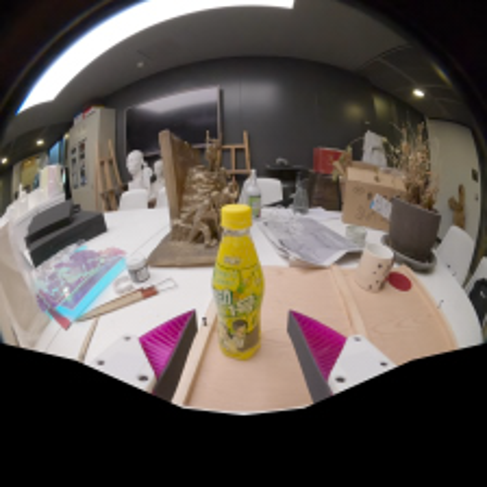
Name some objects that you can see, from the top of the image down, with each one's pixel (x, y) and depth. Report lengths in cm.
1. cardboard box: [322, 157], 178.0 cm
2. white plaster bust: [157, 166], 223.2 cm
3. white plaster bust: [138, 168], 205.2 cm
4. cardboard box: [361, 183], 71.4 cm
5. brown relief sculpture: [196, 192], 61.6 cm
6. clear glass bottle: [253, 194], 79.1 cm
7. clear glass bottle: [301, 205], 92.2 cm
8. small glass jar: [355, 233], 57.9 cm
9. paper sheet: [301, 240], 64.2 cm
10. wooden board: [170, 253], 51.8 cm
11. spotted ceramic cup: [375, 266], 35.5 cm
12. small glass jar: [138, 266], 41.9 cm
13. yellow bottle: [238, 275], 19.3 cm
14. wooden board: [346, 296], 35.2 cm

